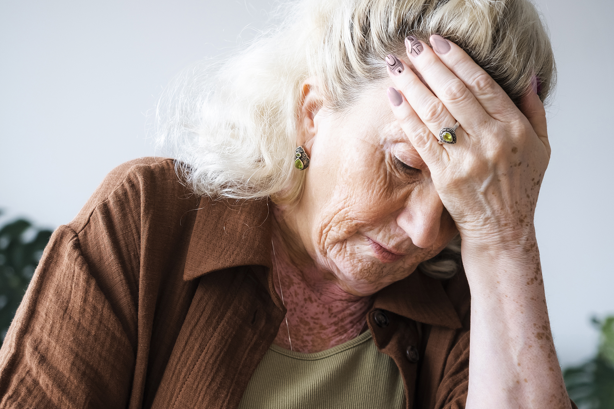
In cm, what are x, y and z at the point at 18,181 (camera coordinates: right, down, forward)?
(-107, -9, 303)

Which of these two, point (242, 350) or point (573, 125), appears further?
point (573, 125)

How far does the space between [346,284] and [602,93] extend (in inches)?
100

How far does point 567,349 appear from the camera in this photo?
3178 mm

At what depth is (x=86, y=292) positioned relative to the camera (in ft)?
2.97

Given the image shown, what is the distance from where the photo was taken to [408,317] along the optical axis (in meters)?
1.14

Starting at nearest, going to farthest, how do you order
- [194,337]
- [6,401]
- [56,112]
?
[6,401] → [194,337] → [56,112]

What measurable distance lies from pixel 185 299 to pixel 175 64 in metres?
2.30

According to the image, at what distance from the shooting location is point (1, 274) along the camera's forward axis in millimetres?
2621

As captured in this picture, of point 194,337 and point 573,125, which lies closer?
point 194,337

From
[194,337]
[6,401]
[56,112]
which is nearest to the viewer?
[6,401]

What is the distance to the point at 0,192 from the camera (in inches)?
119

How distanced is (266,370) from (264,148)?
11.8 inches

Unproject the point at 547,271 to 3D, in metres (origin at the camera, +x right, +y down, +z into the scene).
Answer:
(0.94, 0.26, 3.20)

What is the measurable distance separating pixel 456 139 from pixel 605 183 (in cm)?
253

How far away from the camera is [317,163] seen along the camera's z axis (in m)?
1.10

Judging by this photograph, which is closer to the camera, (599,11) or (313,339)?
(313,339)

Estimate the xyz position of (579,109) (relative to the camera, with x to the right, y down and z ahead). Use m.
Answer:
(1.09, -0.38, 3.33)

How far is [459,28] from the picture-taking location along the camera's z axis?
1009 mm

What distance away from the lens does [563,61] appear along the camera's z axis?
338cm

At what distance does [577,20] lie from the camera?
3389 mm

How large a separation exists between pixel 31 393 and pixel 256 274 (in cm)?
35

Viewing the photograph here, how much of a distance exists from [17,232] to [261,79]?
1770 mm
